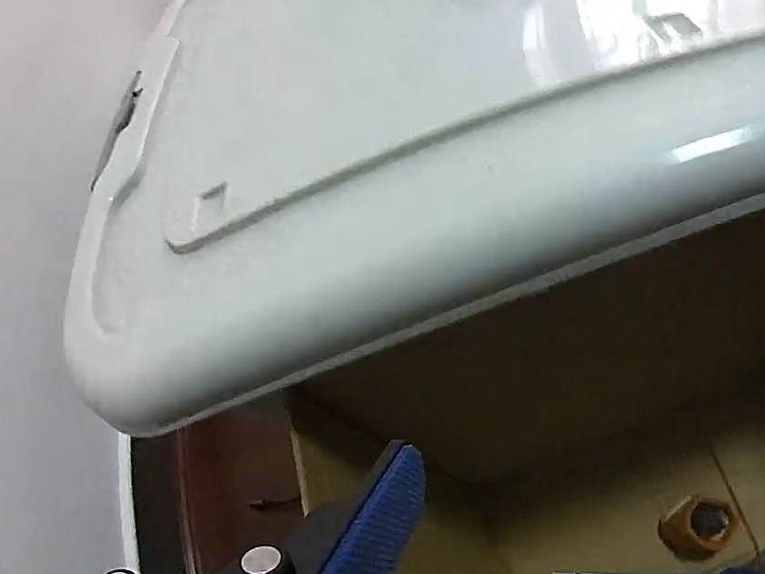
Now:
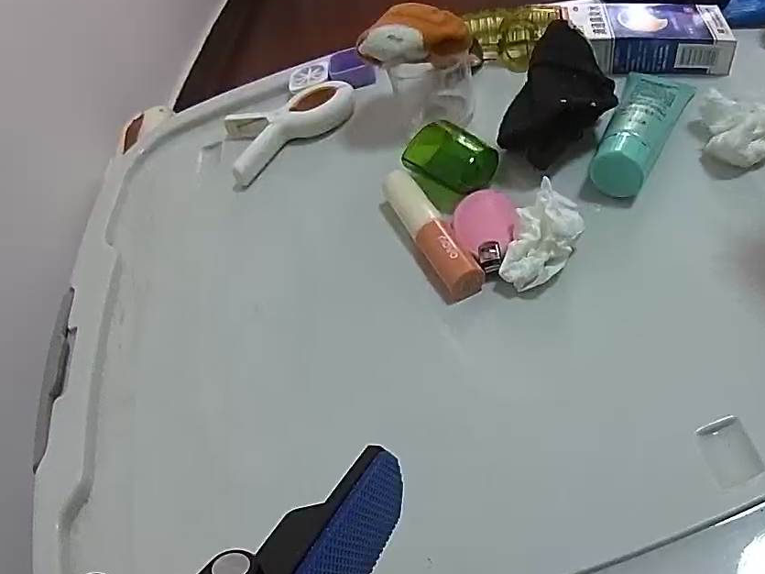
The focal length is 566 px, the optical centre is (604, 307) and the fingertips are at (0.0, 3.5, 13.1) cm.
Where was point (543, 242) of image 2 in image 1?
out of view
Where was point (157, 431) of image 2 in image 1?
[210, 122]
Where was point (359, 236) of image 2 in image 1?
out of view
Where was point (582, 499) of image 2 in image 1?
[551, 59]
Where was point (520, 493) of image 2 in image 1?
[503, 64]
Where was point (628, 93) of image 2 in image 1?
out of view
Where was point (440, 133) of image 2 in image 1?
out of view
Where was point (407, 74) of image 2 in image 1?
out of view
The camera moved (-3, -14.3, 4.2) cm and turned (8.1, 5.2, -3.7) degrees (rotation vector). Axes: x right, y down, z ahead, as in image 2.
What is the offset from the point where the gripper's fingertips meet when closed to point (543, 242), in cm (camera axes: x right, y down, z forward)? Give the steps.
Same point in image 1: out of view, so can't triangulate
Depth by eye ≈ 24.7 cm
Right of the camera = (x − centre x) × depth / focal length = (543 − 604) × 24.7 / 566 = -2.7 cm
Down from the camera = (y − centre y) × depth / focal length = (242 − 307) × 24.7 / 566 = -2.8 cm
From the fingertips = (right, down, depth) − fingertips = (-2.7, -2.8, 24.7) − (0.0, 3.5, 13.1) = (-2.7, -6.3, 11.6) cm
Between the fingers? no
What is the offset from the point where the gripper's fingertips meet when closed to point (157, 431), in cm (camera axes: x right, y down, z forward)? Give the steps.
Same point in image 1: (210, 122)
Lens distortion: too large to triangulate
Depth by eye ≈ 19.4 cm
Right of the camera ≈ -20.5 cm
Down from the camera ≈ 5.7 cm
From the fingertips = (right, down, depth) − fingertips = (-20.5, 5.7, 19.4) − (0.0, 3.5, 13.1) = (-20.5, 2.2, 6.3) cm
Between the fingers? no
